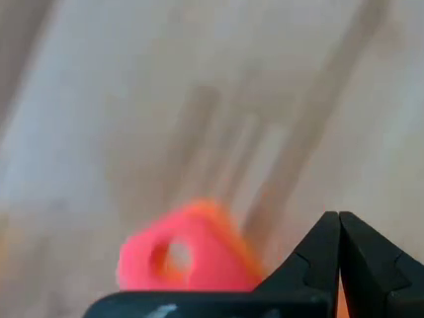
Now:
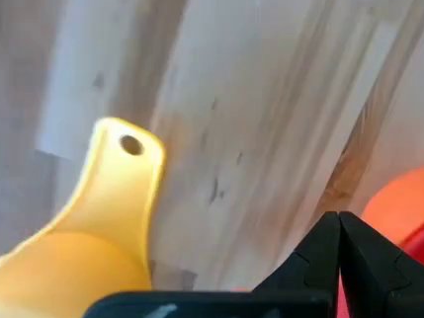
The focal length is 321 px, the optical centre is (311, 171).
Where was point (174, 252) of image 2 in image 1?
out of view
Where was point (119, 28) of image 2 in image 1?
out of view
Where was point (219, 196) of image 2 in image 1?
[65, 314]
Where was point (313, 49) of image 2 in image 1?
[192, 149]
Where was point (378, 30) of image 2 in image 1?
[268, 131]
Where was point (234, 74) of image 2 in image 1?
[89, 172]
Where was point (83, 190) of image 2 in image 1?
out of view
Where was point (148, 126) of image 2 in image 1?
out of view
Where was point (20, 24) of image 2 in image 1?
out of view
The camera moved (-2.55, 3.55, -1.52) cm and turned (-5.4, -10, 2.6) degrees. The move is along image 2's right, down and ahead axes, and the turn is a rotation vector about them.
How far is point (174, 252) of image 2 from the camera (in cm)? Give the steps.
Same point in image 1: out of view, so can't triangulate
Depth ~ 16.8 cm
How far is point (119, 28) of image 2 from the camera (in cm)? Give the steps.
Same point in image 1: out of view, so can't triangulate
Depth ~ 13.3 cm
